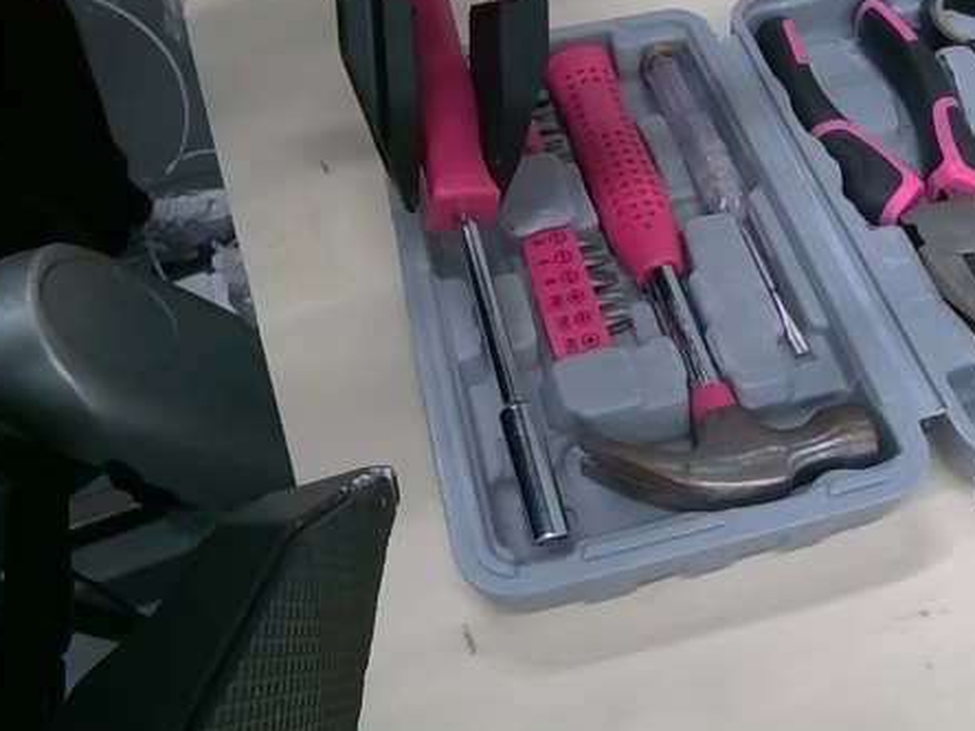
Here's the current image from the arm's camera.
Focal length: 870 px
To fit around the pink handle seen at <629, 196>, the fingers should spread 21 mm.
The image puts the pink screwdriver seen at <462, 196> at a depth of 221 mm.
The pink screwdriver seen at <462, 196> and the pink handle seen at <629, 196> sit about 63 mm from each other.
The depth of the hammer seen at <745, 462> is 219 mm.
